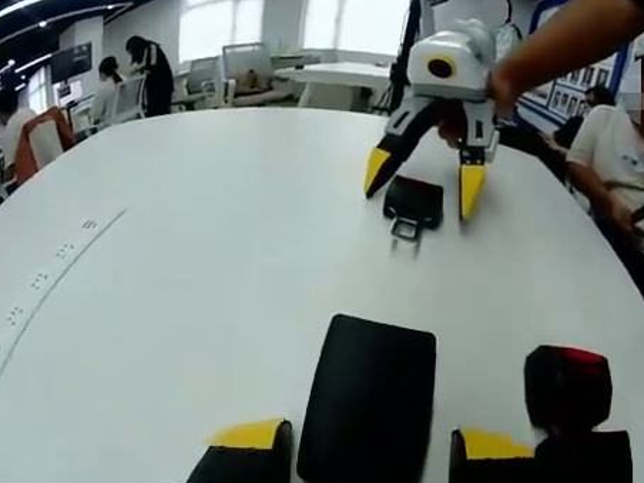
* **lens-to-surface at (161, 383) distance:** 131 mm
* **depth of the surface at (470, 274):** 204 mm
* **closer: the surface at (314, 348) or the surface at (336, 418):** the surface at (336, 418)
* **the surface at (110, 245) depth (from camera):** 229 mm
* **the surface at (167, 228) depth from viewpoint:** 246 mm
